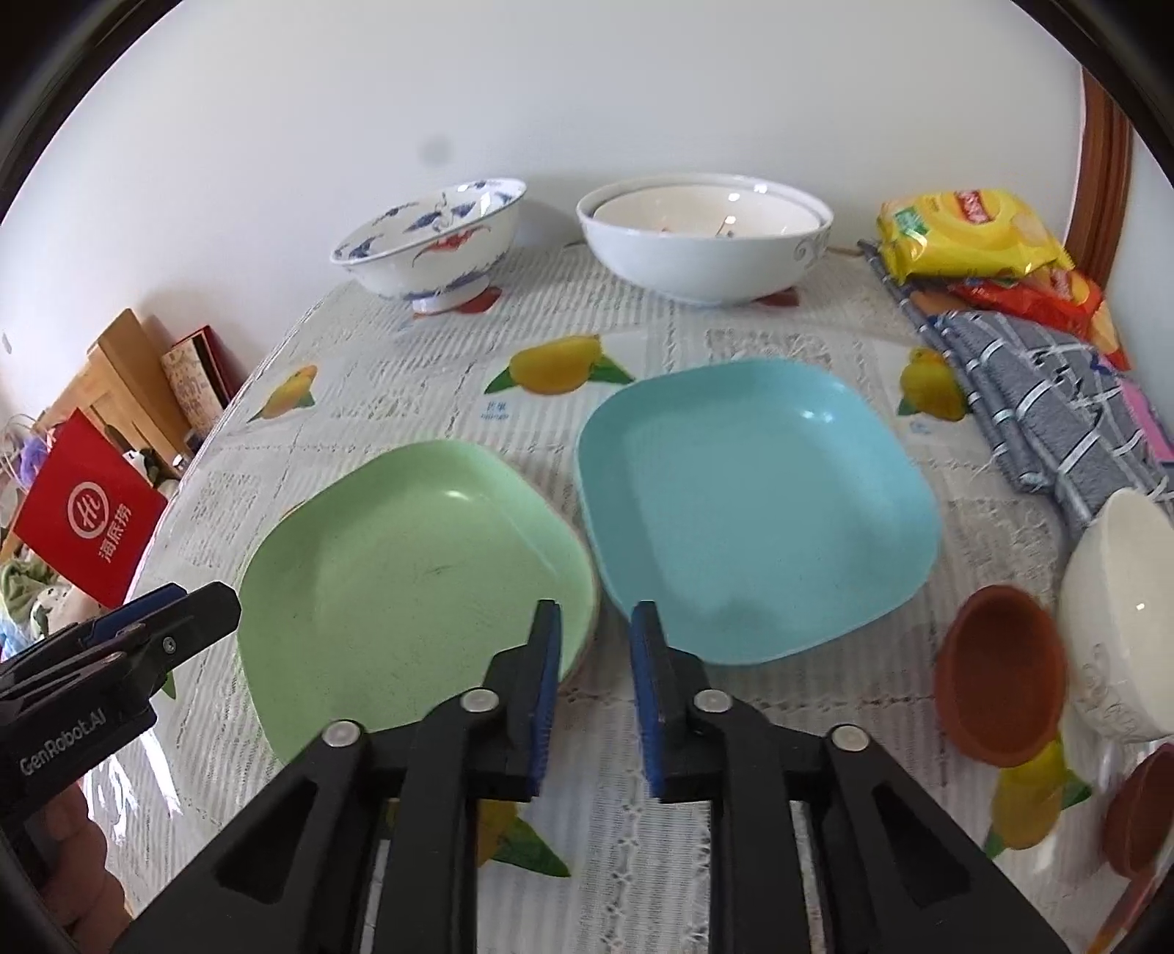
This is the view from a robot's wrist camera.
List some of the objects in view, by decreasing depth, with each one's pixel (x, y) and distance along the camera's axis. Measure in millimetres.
- white bowl: [436, 252], 274 mm
- white bowl: [704, 239], 225 mm
- blue plate: [766, 511], 187 mm
- green plate: [389, 594], 182 mm

